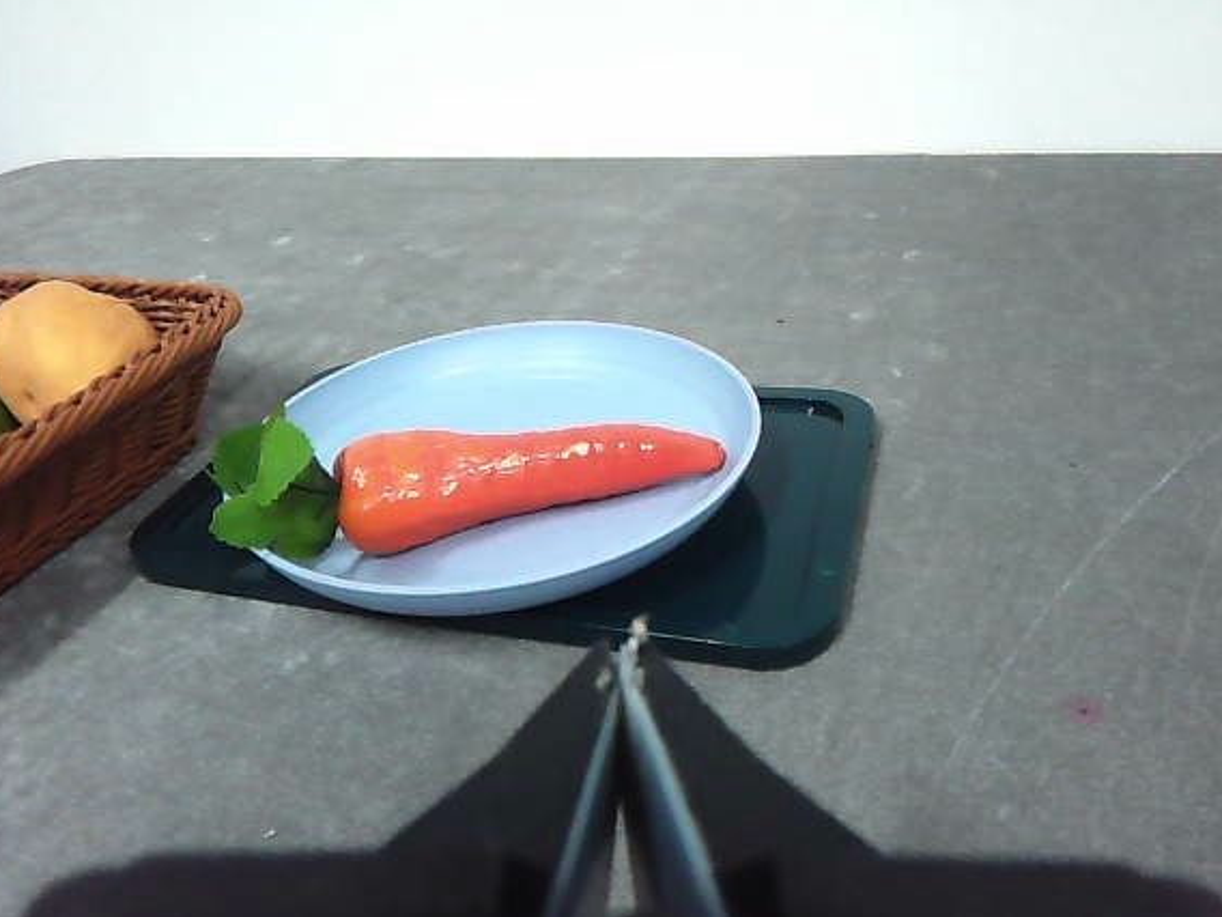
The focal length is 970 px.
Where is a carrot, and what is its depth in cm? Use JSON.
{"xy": [420, 483], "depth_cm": 32.9}
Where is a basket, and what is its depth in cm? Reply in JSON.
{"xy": [52, 476], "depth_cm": 35.3}
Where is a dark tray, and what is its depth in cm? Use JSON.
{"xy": [749, 595], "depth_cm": 31.5}
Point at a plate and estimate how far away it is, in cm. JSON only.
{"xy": [526, 375], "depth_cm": 43.7}
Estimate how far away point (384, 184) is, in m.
0.766
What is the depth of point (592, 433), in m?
0.352
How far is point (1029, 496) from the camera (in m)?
0.354
